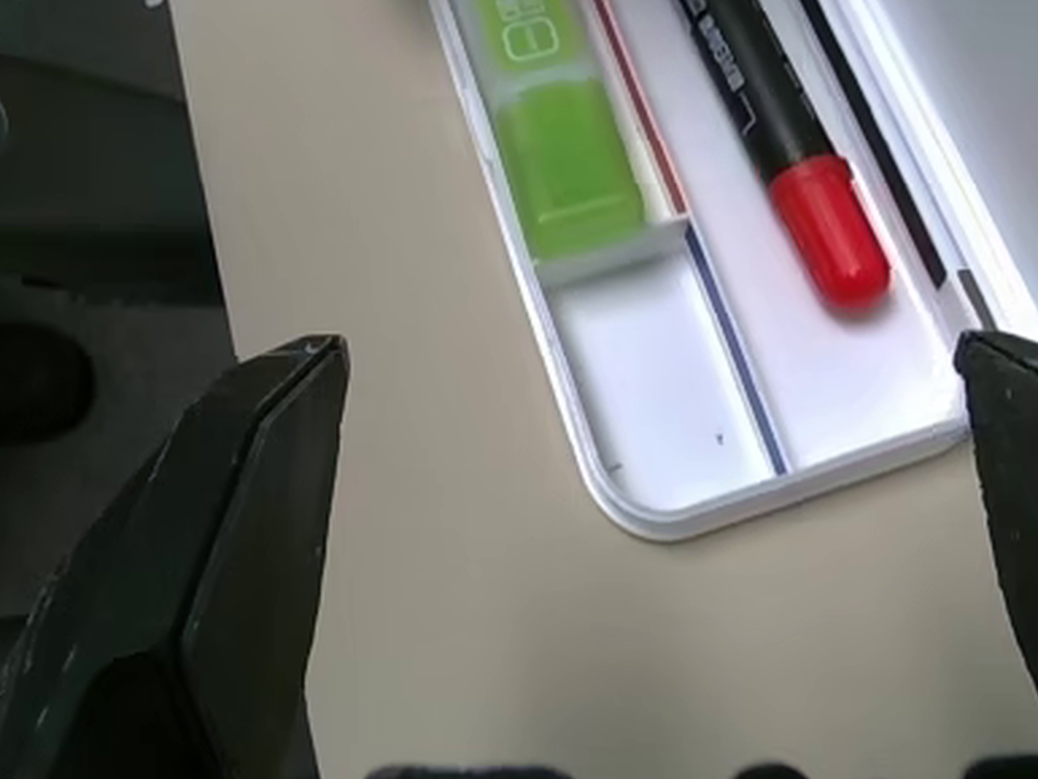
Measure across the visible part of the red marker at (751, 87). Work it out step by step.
Real span ≈ 1.7 cm
Edge pixels: (724, 101), (791, 67)
Span in the image = √((791 − 724)² + (101 − 67)²) = 75 px
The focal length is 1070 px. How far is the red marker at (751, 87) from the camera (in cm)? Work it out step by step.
Distance from the camera = focal length × real span / span in the image = 1070 × 1.7 / 75 = 24.3 cm
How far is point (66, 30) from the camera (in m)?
1.149
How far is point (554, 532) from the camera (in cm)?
22.0
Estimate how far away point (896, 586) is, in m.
0.214
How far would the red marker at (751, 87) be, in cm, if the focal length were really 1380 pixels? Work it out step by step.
Distance from the camera = focal length × real span / span in the image = 1380 × 1.7 / 75 = 31.3 cm
